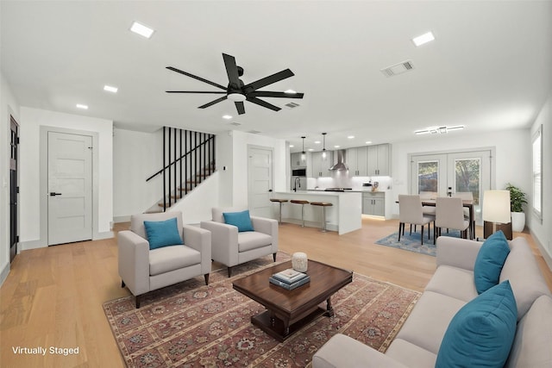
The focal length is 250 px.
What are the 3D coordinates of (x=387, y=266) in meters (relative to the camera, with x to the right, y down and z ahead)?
(1.63, 1.21, 3.64)

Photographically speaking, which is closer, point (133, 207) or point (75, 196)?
point (75, 196)

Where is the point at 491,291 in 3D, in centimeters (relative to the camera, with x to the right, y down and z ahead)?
(94, 47, 108)

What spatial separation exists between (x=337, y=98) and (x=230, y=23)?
7.75 feet

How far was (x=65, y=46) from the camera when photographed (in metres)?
2.52

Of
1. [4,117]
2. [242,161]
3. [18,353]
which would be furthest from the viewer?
[242,161]

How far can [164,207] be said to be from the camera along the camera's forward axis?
20.3 ft

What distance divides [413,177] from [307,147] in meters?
3.84

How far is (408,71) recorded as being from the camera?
3.04m

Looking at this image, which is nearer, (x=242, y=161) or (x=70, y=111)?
(x=70, y=111)

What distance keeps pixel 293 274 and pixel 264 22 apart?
219 centimetres

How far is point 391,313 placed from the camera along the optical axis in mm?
2379

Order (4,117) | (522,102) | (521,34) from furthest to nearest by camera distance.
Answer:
(522,102), (4,117), (521,34)

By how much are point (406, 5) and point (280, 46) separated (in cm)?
112

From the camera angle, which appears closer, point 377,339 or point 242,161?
point 377,339

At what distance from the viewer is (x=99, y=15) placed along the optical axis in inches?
81.1

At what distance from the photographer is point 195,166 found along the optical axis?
7488 millimetres

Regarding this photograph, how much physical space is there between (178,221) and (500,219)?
455 centimetres

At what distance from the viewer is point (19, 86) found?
3.55 m

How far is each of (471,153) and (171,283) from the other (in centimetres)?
811

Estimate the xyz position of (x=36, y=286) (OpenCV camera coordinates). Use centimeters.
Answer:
(-285, 122, 297)

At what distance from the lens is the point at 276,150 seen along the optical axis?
7.86 m

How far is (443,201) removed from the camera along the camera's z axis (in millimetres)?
4680
